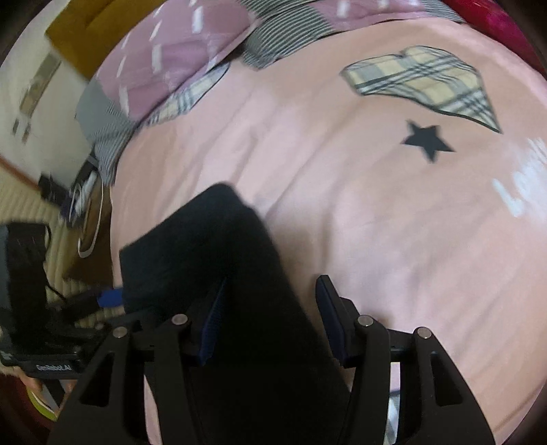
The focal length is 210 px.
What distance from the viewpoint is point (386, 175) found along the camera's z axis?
0.424 ft

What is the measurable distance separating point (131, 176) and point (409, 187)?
38.1 cm

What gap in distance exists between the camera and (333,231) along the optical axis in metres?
0.129

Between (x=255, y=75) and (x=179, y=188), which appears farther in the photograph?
(x=255, y=75)

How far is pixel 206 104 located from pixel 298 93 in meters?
0.156

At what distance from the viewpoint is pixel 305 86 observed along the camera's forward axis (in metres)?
0.206

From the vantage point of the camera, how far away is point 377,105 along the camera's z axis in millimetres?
155

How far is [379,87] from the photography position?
6.44 inches

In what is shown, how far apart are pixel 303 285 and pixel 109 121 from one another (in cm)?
46.9

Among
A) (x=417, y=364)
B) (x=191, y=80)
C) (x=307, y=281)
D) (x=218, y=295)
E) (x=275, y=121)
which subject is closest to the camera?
(x=417, y=364)

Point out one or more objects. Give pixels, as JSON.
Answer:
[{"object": "wooden headboard", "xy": [79, 20]}, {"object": "black pants", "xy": [218, 274]}]

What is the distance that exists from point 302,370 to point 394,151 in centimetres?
16.2

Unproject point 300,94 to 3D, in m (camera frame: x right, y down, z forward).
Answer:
(0.032, -0.146, 0.202)

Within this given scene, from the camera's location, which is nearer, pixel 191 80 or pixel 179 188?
pixel 179 188

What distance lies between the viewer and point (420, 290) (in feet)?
0.310

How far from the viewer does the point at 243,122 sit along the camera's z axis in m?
0.219

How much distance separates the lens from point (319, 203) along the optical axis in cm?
14.1

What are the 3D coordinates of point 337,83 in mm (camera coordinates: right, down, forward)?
(73, -158, 188)
